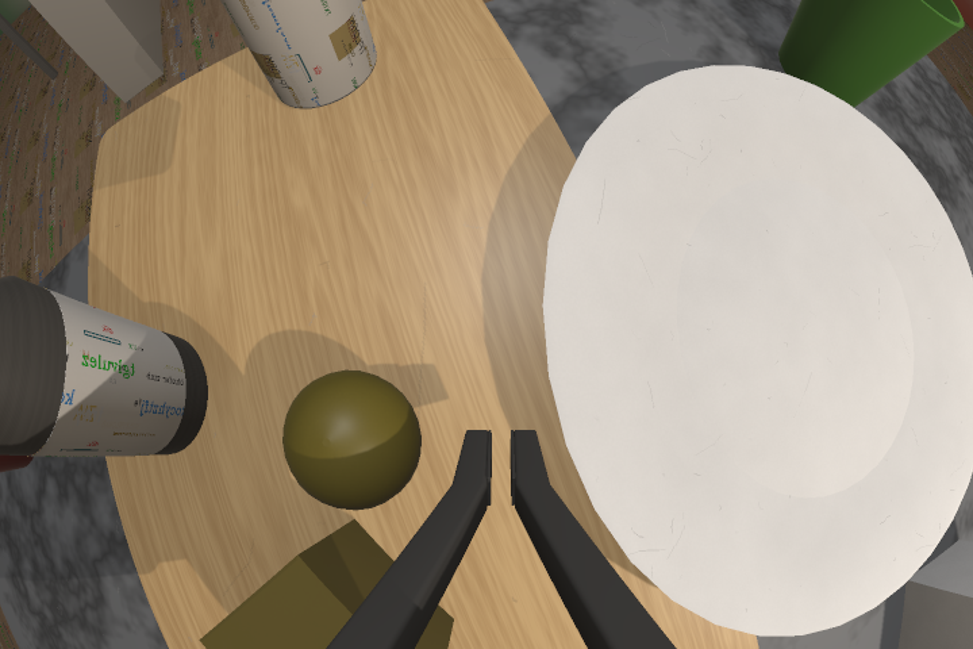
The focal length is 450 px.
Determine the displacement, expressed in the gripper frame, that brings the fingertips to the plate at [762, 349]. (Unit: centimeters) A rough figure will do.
Right 10 centimetres, then up 0 centimetres, then forward 4 centimetres.
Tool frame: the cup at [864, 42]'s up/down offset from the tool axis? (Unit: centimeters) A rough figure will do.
Up 14 centimetres.
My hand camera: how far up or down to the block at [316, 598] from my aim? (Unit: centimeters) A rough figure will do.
Down 2 centimetres.
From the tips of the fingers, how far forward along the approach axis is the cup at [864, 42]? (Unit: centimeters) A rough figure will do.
Roughly 9 centimetres.
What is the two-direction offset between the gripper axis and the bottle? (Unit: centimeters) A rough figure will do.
Left 12 centimetres, then up 3 centimetres.
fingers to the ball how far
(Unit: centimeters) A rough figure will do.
Roughly 4 centimetres.
